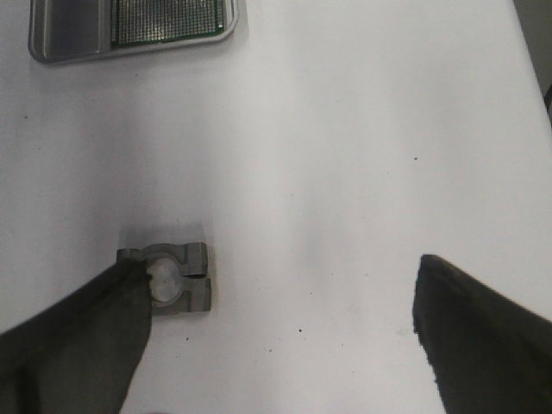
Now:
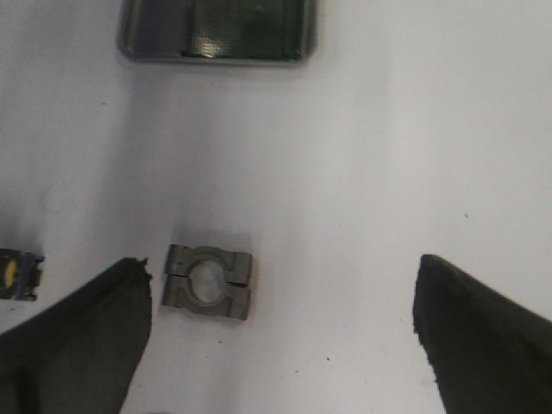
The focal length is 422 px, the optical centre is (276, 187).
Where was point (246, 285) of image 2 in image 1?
[204, 275]
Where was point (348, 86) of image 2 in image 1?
[275, 53]
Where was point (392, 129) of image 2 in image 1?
[327, 88]
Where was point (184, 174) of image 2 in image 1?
[120, 174]
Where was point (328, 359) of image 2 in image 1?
[300, 330]
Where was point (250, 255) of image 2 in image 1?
[203, 244]
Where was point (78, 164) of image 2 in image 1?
[7, 185]
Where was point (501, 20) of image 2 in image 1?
out of view
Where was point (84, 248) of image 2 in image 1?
[29, 271]
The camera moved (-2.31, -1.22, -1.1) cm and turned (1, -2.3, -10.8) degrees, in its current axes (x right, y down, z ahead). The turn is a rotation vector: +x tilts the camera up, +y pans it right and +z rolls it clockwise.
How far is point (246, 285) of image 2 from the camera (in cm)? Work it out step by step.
Match in image 1: (204, 275)
Lens distortion: small
Corrected for the turn = (204, 275) rotated by (-1, 2.3, 10.8) degrees = (205, 269)
Disparity in x = 205 - 246 = -41 px
Pixels from centre = 205 - 276 = -71 px
Depth = (focal length * move right - pixels from centre * move ahead) / disparity = (422 * (-2.31) - (-71) * (-1.1)) / (-41) = (-974.82 - 78.1) / (-41) = -1052.92 / (-41) = 25.7 cm
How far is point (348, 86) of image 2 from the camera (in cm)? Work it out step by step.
Match in image 1: (275, 53)
Lens distortion: small
Corrected for the turn = (275, 53) rotated by (-1, 2.3, 10.8) degrees = (316, 65)
Disparity in x = 316 - 348 = -32 px
Pixels from centre = 316 - 276 = 40 px
Depth = (focal length * move right - pixels from centre * move ahead) / disparity = (422 * (-2.31) - 40 * (-1.1)) / (-32) = (-974.82 - (-44)) / (-32) = -930.82 / (-32) = 29.1 cm
